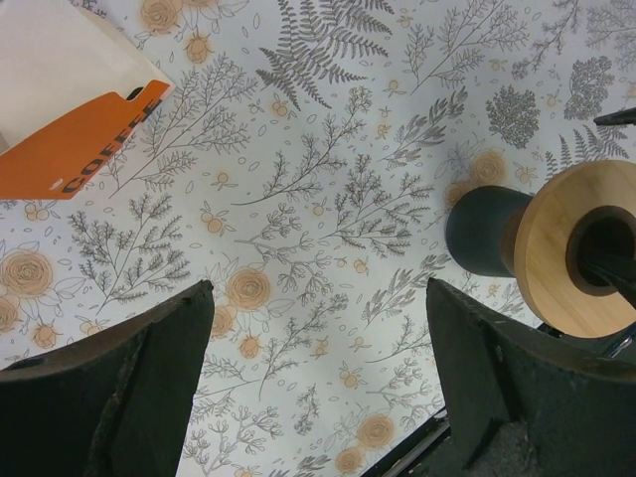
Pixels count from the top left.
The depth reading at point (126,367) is 8.3 cm.
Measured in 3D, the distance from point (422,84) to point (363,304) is 21.6 cm.
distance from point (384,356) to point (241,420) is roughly 15.2 cm
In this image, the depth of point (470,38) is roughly 36.7 cm.
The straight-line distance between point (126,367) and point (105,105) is 21.3 cm.
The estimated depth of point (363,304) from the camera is 38.2 cm.
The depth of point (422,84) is 36.4 cm.
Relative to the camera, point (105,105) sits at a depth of 24.0 cm.
